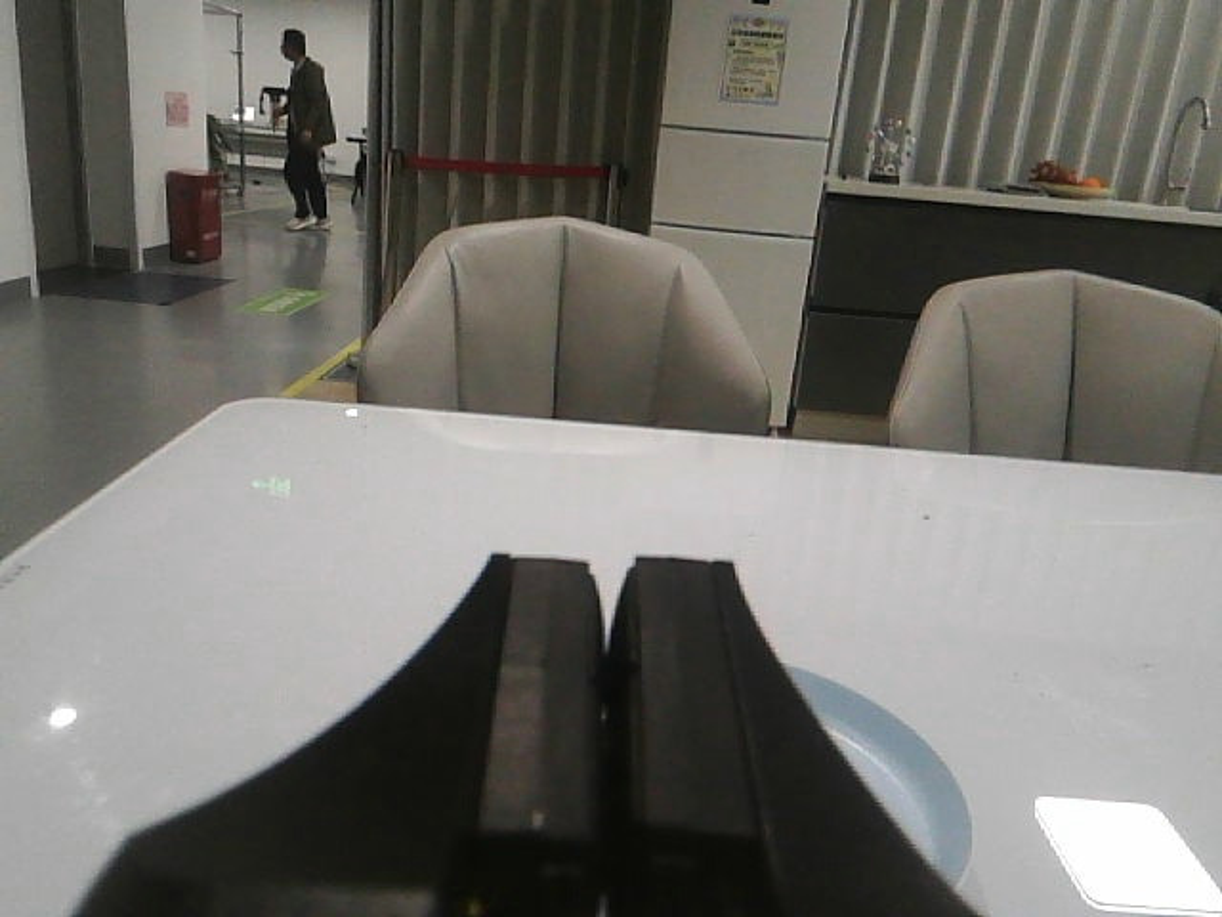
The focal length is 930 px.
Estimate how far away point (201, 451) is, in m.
0.774
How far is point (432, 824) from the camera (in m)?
0.067
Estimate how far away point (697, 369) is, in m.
1.160
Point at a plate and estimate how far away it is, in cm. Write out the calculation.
Position in the image: (898, 774)
Opposite edges: (832, 680), (969, 854)
Size in the image = sqrt((969 - 832)^2 + (854 - 680)^2) = 221 px
Actual size: about 10.4 cm
Distance from the camera = focal length * actual size / size in the image = 930 * 10.4 / 221 = 43.8 cm
